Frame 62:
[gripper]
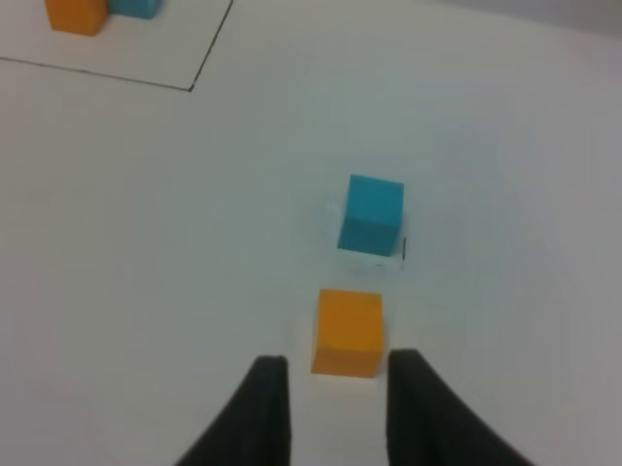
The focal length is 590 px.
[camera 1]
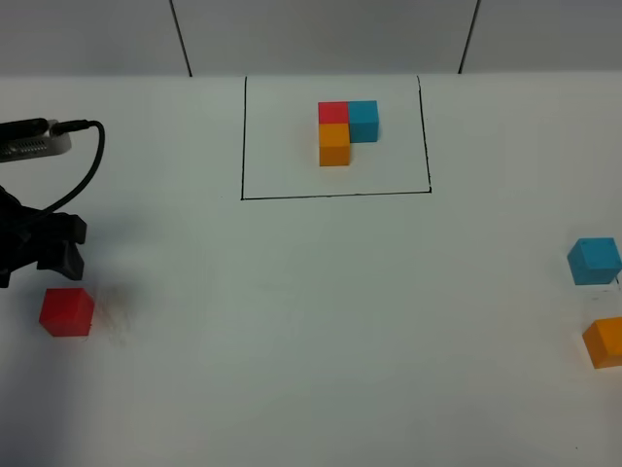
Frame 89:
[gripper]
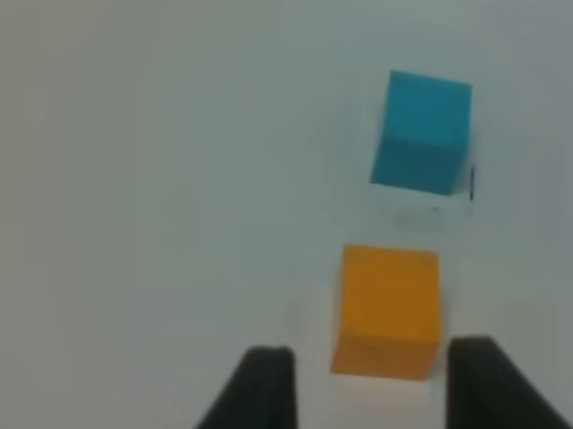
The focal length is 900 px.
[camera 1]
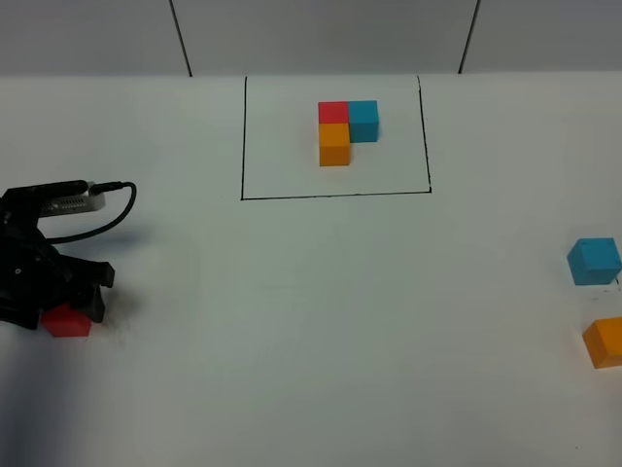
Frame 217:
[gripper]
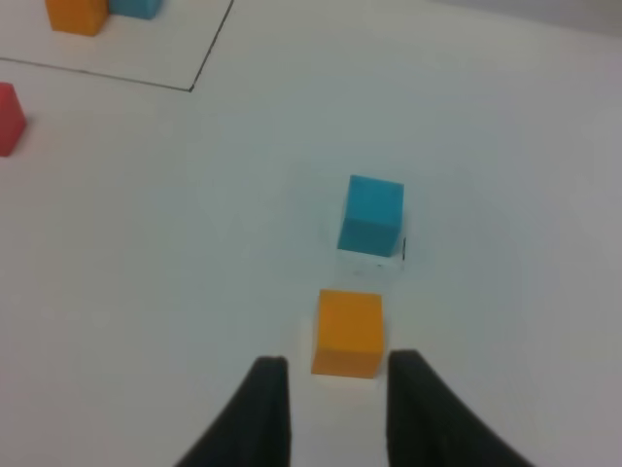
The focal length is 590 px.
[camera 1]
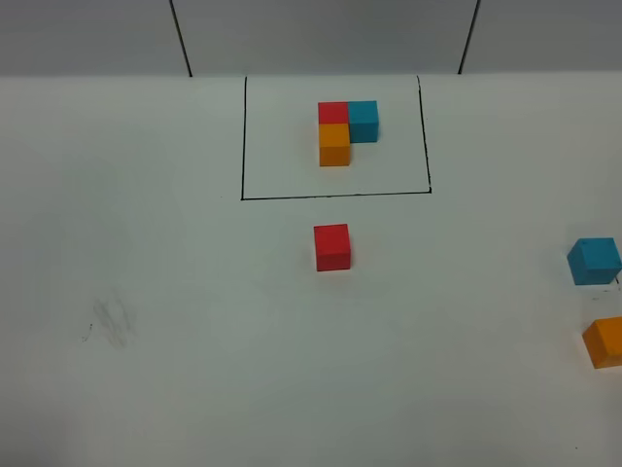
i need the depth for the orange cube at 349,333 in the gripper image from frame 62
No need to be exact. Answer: About 35 cm
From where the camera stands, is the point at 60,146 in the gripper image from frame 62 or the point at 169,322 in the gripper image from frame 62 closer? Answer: The point at 169,322 in the gripper image from frame 62
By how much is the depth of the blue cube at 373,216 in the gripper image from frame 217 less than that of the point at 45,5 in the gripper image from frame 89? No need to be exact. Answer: 8 cm
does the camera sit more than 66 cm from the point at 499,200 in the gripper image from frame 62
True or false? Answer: False
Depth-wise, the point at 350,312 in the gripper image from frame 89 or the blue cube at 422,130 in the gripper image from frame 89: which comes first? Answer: The point at 350,312 in the gripper image from frame 89
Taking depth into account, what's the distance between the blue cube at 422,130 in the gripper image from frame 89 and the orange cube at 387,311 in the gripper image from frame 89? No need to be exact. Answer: About 10 cm
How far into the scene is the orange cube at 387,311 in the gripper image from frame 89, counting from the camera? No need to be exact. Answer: About 35 cm
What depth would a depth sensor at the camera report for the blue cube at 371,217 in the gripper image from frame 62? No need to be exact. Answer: About 41 cm
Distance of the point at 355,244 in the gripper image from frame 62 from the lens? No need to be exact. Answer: About 43 cm
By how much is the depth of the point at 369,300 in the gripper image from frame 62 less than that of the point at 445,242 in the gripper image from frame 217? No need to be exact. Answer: 9 cm
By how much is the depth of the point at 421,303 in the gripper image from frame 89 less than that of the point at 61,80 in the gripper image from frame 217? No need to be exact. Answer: 17 cm
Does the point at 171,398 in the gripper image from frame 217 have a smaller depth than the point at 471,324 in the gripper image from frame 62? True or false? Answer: True
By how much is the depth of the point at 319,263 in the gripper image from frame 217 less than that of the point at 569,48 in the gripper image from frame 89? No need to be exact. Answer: 8 cm
